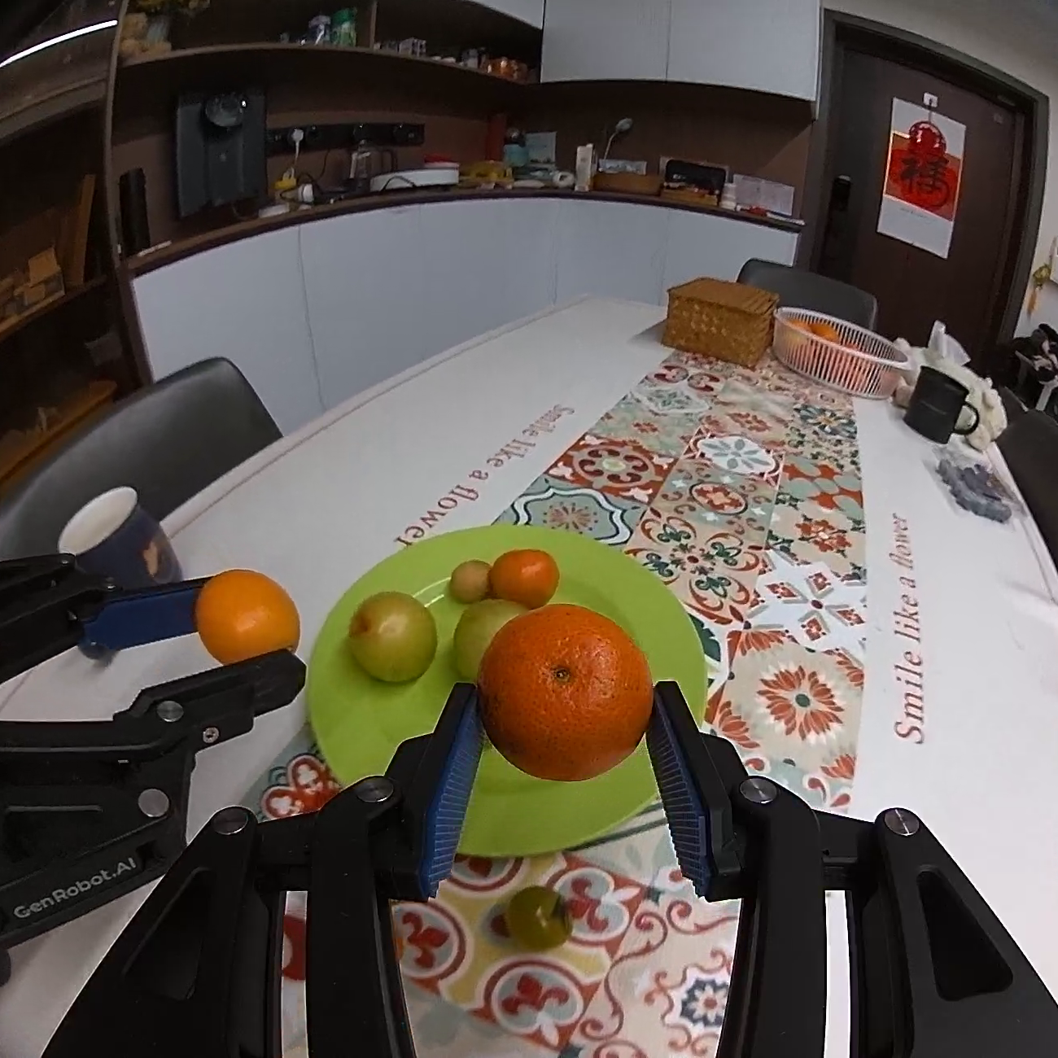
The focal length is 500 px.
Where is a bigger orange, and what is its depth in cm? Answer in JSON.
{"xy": [564, 681], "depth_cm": 10.2}
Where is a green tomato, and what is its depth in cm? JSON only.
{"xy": [537, 916], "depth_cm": 16.4}
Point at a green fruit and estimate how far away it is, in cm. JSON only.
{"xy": [392, 630], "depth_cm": 24.0}
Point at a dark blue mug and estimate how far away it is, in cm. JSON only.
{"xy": [139, 553], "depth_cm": 25.4}
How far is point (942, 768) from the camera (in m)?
0.23
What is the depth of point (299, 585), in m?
0.33
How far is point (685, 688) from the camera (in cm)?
25.8
